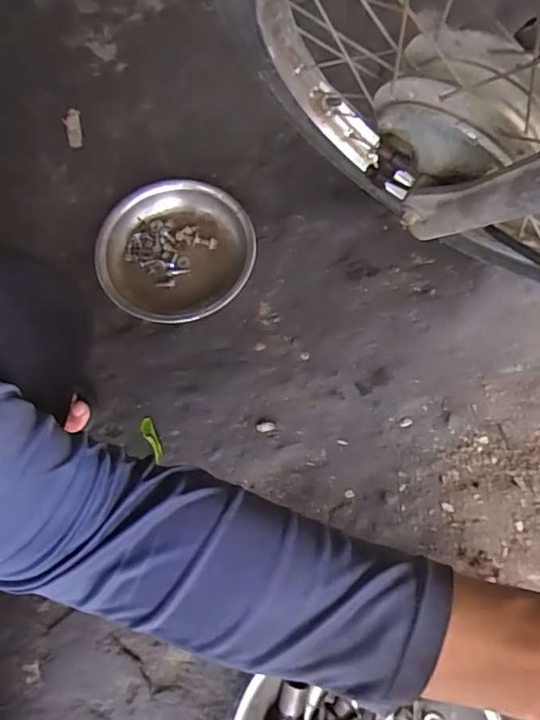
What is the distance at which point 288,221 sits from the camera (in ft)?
2.417

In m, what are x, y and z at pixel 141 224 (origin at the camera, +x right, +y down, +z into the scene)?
(-0.181, -0.190, 0.718)

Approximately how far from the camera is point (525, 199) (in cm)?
30.7

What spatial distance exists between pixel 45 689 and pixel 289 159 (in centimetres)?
73.3

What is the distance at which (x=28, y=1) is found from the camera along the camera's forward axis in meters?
0.852

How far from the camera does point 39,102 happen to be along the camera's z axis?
2.829 feet

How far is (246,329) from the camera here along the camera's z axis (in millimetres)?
697

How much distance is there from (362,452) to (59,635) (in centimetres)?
41.5

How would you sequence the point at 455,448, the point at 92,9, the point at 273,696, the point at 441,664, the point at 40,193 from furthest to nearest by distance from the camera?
the point at 92,9 > the point at 40,193 > the point at 455,448 > the point at 273,696 > the point at 441,664

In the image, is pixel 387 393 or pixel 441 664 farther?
pixel 387 393

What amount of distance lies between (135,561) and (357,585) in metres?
0.115

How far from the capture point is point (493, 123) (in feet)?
1.249

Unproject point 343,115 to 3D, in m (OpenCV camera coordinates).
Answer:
(0.087, -0.289, 0.603)

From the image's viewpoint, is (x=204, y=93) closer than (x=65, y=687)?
No

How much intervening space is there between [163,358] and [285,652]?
18.65 inches

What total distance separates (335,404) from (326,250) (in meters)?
0.217

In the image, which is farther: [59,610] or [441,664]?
[59,610]

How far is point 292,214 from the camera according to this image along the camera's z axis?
0.750 m

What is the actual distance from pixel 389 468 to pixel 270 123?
20.74 inches

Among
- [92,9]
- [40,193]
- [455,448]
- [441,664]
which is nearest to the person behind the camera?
[441,664]

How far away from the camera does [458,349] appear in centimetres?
68.9

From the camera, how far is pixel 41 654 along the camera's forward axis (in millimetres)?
586

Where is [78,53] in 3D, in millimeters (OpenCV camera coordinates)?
(-306, -490, 813)
